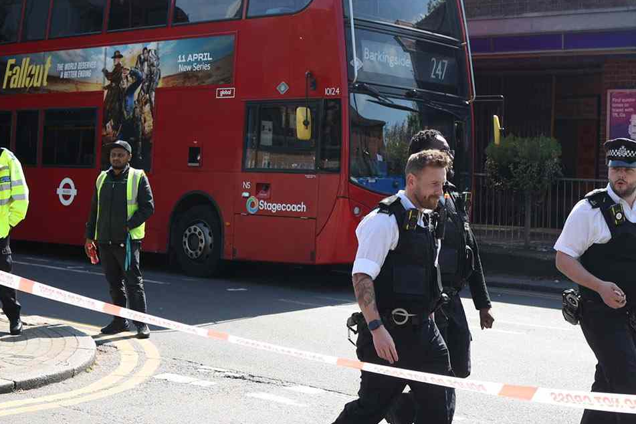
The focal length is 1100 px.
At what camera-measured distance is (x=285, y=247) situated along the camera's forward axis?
1406 cm

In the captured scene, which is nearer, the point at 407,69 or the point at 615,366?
the point at 615,366

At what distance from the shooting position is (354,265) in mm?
5082

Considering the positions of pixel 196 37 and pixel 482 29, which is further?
pixel 482 29

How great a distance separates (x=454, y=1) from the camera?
1477 centimetres

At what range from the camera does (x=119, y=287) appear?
34.6 feet

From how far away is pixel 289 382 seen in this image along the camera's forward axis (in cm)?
820

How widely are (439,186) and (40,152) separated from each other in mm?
13178

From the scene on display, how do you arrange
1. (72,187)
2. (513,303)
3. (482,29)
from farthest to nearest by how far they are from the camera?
(482,29)
(72,187)
(513,303)

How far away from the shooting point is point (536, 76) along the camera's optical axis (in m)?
21.8

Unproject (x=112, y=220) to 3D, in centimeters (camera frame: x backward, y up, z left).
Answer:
(-1026, -8, 191)

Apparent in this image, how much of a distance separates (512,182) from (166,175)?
5332 mm

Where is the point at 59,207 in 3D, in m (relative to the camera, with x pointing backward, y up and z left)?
(-17.20, 0.07, 4.02)

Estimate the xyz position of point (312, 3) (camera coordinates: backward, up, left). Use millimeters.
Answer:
(-13545, 2554, 64)

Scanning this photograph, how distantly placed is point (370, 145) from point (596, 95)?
344 inches

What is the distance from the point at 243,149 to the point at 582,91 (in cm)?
908

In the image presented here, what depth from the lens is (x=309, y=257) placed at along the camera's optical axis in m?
13.7

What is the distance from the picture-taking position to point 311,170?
1374 centimetres

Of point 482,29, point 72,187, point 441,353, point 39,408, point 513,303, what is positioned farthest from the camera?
point 482,29

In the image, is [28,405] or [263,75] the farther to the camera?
[263,75]

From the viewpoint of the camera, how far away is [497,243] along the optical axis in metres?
17.4

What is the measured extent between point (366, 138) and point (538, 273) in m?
4.18

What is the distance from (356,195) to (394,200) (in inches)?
325
